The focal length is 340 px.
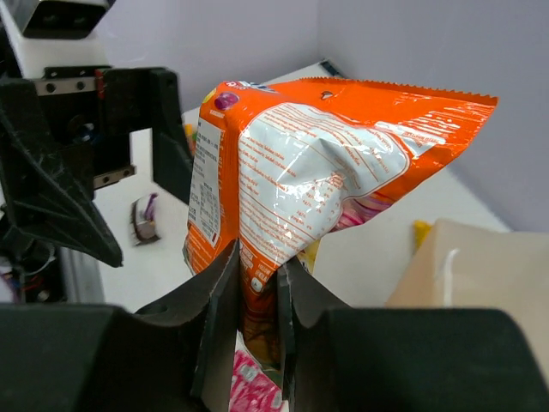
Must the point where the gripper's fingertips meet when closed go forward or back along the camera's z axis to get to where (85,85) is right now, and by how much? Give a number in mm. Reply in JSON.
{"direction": "forward", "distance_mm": 88}

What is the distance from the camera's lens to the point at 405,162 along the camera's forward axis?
0.378 ft

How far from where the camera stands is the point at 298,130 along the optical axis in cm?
12.3

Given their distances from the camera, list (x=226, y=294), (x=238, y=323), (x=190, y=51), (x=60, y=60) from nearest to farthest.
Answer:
(x=226, y=294), (x=238, y=323), (x=60, y=60), (x=190, y=51)

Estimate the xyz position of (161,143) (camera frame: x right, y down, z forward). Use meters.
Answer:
(-0.096, -0.057, 0.285)

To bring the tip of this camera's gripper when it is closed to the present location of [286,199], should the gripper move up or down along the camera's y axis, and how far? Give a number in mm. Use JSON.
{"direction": "up", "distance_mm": 21}

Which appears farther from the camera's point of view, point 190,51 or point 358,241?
point 190,51

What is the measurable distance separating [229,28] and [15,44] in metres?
0.672

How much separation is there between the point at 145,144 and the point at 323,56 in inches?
21.68

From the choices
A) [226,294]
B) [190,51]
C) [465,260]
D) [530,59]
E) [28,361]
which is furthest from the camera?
[190,51]

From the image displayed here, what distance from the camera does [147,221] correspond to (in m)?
0.642

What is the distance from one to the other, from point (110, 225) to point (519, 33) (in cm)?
75.9

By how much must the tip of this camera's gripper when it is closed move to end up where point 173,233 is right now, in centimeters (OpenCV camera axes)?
(-19.1, 2.6, 50.8)

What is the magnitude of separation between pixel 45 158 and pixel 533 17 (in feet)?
1.894

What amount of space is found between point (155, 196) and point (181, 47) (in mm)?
365

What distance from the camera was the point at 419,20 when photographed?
0.605 m

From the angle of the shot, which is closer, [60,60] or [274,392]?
[60,60]

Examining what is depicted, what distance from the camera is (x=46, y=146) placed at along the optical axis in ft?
0.667

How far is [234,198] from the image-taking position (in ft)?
0.475

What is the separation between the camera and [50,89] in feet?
0.727

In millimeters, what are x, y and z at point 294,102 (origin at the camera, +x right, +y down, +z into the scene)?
(8, -46, 141)

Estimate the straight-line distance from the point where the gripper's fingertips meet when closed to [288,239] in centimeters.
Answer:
3.4

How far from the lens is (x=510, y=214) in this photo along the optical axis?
59.5 centimetres

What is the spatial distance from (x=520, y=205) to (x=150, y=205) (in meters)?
0.675

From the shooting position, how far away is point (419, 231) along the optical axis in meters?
0.589

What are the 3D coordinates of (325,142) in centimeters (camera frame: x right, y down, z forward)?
(1.8, -2.4, 11.9)
